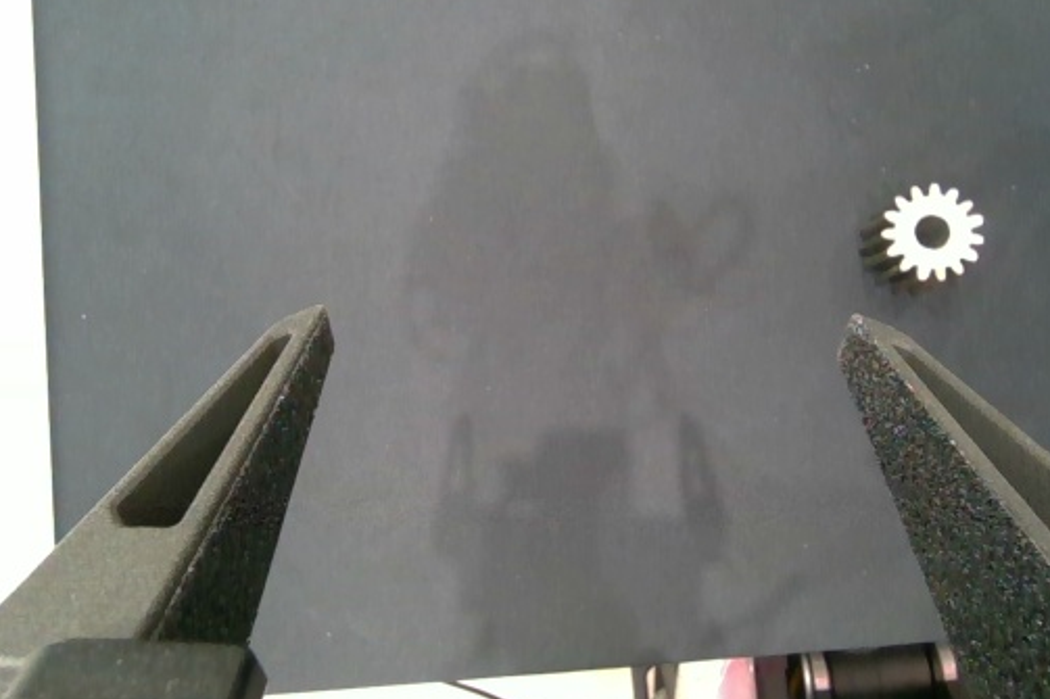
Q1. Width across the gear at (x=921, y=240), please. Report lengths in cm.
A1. ~4.2 cm

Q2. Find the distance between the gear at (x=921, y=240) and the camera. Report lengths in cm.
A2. ~30.3 cm

